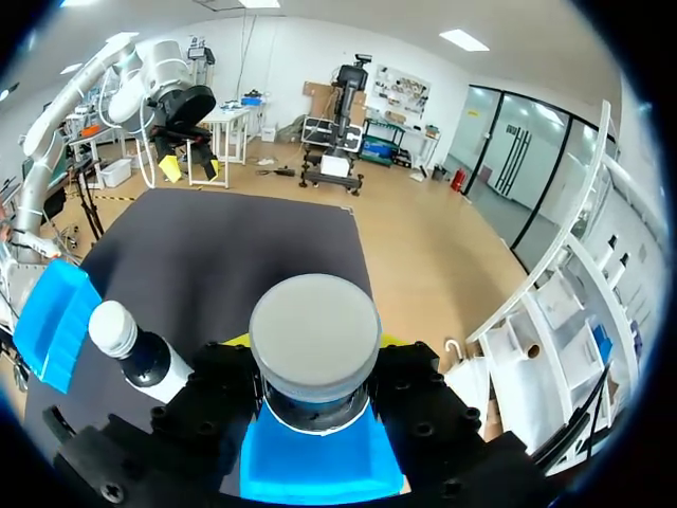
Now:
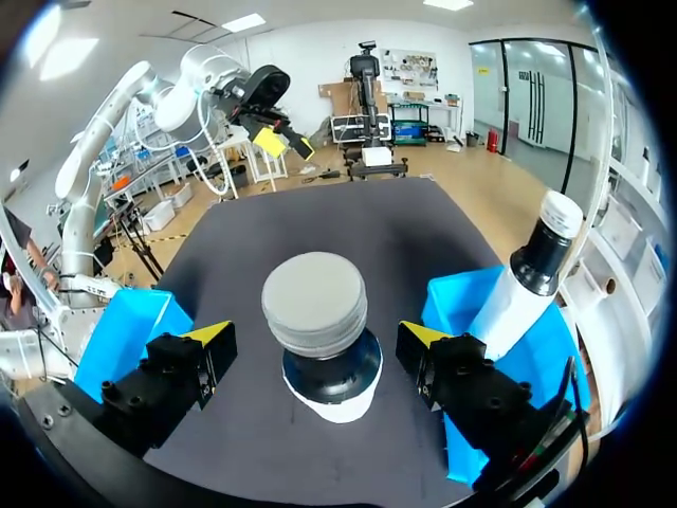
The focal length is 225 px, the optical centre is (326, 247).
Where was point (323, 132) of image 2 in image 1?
[294, 128]
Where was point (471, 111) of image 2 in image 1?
[446, 147]
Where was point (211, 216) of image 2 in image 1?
[141, 202]
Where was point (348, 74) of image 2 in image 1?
[335, 80]
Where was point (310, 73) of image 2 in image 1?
[302, 67]
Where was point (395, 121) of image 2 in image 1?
[367, 136]
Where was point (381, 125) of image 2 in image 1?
[351, 136]
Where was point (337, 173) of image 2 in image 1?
[293, 172]
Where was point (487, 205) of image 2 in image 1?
[429, 240]
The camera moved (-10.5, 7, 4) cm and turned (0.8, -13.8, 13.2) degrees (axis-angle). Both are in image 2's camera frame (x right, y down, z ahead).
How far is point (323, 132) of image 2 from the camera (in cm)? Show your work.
Same point in image 1: (294, 128)
Lens distortion: too large to triangulate
Depth ~ 350.1 cm
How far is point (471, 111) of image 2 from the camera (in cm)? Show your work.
Same point in image 1: (446, 147)
Lens distortion: too large to triangulate
Depth ~ 318.8 cm
